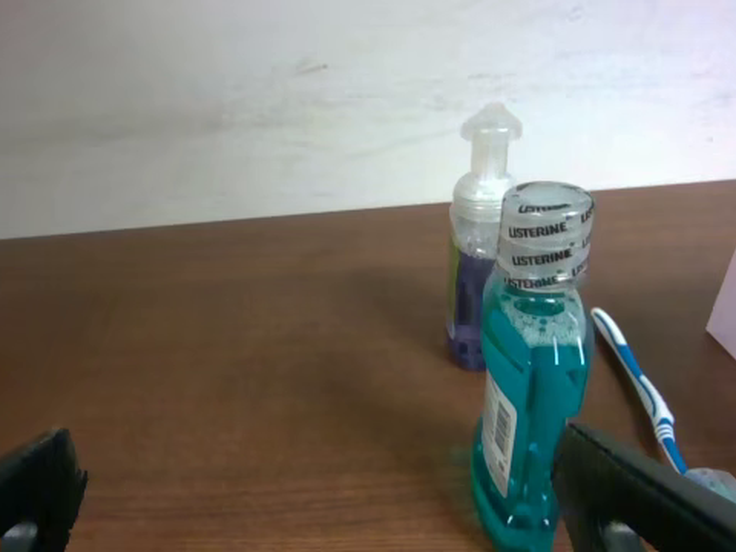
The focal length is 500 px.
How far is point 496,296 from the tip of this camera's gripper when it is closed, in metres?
0.13

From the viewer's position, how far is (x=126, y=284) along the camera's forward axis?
0.50 m

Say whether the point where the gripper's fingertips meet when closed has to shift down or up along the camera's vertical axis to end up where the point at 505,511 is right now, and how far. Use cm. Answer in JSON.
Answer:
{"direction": "down", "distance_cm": 7.1}

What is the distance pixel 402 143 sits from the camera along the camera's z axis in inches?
23.21

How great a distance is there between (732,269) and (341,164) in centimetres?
39.0

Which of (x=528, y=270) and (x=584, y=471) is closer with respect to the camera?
(x=584, y=471)

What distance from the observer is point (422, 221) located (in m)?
0.58

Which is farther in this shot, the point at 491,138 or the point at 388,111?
the point at 388,111

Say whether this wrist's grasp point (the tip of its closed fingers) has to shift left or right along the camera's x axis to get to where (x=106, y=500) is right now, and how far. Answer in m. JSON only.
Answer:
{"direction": "left", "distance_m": 0.144}

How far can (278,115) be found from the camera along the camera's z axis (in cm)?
56.7

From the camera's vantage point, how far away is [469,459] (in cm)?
29.6

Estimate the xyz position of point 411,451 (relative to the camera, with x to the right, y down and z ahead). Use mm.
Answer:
(26, 106, 303)

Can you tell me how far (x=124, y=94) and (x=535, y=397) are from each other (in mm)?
553

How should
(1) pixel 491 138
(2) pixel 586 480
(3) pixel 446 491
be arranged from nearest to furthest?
(2) pixel 586 480 → (3) pixel 446 491 → (1) pixel 491 138

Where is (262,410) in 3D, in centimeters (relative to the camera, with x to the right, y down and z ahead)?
(-7.3, 9.2, 33.7)

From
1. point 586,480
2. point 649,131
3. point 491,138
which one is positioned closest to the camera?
point 586,480

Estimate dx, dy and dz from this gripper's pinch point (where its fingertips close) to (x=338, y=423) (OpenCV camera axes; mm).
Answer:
(-10, 62, 229)

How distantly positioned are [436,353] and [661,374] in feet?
0.48

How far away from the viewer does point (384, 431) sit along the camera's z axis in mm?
317

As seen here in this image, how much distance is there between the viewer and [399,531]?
0.26 meters

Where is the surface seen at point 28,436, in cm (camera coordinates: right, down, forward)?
(-23.7, 11.2, 32.5)

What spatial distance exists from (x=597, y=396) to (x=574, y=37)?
0.39 metres

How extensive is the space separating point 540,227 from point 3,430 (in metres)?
0.38

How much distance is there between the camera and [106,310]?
1.505 feet

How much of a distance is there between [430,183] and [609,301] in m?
0.26

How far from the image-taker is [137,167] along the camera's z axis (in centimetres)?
59.0

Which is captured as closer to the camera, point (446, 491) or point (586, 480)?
point (586, 480)
